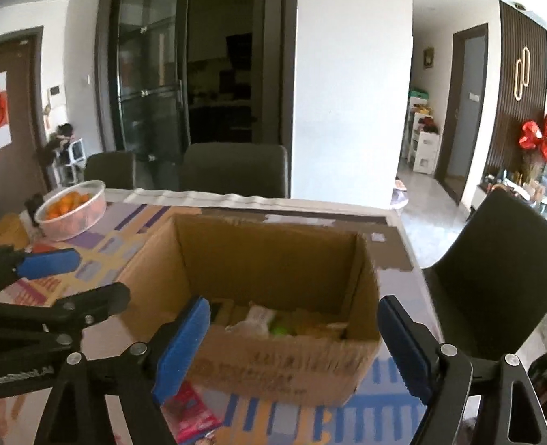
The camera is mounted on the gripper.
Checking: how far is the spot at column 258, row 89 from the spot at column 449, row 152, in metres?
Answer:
Around 2.76 meters, point to point.
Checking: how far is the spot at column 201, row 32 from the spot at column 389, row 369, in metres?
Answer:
Around 2.30 meters, point to point.
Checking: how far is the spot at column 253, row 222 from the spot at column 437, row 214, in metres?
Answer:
Around 2.42 meters, point to point.
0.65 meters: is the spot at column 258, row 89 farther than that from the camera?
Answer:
yes
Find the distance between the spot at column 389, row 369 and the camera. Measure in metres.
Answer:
Its depth is about 0.25 meters.
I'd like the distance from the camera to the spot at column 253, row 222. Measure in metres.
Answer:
Approximately 0.28 meters.
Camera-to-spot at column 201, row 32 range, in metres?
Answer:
1.55 meters.
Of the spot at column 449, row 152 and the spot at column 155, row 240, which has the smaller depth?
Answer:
The spot at column 155, row 240 sits closer.
